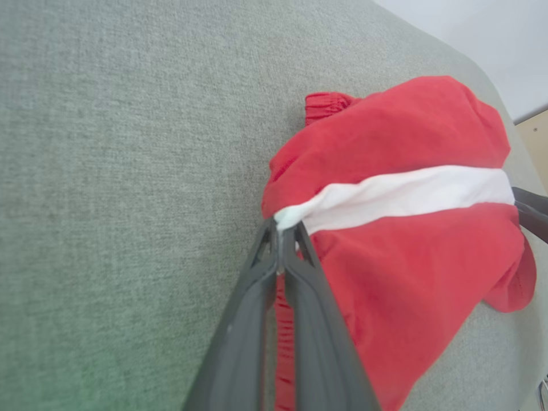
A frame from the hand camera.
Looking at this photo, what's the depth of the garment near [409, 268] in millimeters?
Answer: 121 millimetres
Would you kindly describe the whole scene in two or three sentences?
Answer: A red cloth item with a white band lies bunched up on a plain grey-green surface. Dark gripper fingers reach in from the bottom and pinch the white band, while another dark tool touches the fabric at the right. A pale area and a bit of light brown are visible past the edge of the surface at the upper right.
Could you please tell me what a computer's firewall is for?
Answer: Blocking unwanted network traffic
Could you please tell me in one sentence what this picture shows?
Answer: A gripper is holding a crumpled red piece of fabric with a white stripe over a grey-green surface.
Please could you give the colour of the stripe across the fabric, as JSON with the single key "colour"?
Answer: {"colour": "white"}
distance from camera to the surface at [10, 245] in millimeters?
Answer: 85 millimetres
